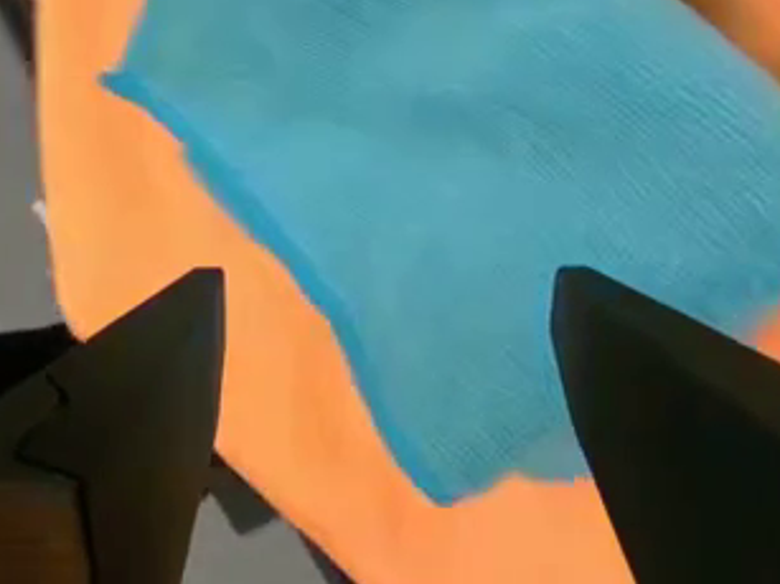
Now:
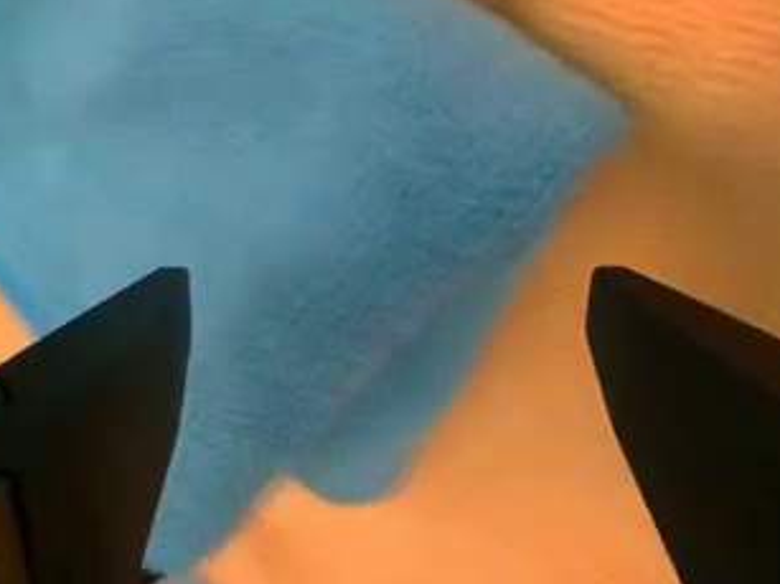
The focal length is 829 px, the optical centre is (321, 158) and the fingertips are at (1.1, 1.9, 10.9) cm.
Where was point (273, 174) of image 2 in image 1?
[584, 205]
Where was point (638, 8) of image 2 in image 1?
out of view
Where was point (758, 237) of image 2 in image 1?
out of view
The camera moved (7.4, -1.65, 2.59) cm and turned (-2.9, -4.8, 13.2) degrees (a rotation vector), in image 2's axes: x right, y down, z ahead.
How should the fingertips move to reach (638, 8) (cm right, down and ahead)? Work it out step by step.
Same point in image 1: out of view, so can't triangulate
Estimated depth ≈ 10.9 cm
Right of the camera = (x - centre x) · depth / focal length = (638 - 321) · 10.9 / 829 = 4.2 cm
Down from the camera = (y - centre y) · depth / focal length = (8 - 158) · 10.9 / 829 = -2.0 cm
From the fingertips = (right, down, depth) - fingertips = (4.2, -2.0, 10.9) - (1.1, 1.9, 10.9) = (3.1, -3.9, 0.0) cm
Between the fingers? no
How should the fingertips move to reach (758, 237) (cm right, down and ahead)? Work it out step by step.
Same point in image 1: out of view, so can't triangulate
Estimated depth ≈ 10.7 cm
Right of the camera = (x - centre x) · depth / focal length = (758 - 321) · 10.7 / 829 = 5.6 cm
Down from the camera = (y - centre y) · depth / focal length = (237 - 158) · 10.7 / 829 = 1.0 cm
From the fingertips = (right, down, depth) - fingertips = (5.6, 1.0, 10.7) - (1.1, 1.9, 10.9) = (4.5, -0.9, -0.2) cm
Between the fingers? maybe
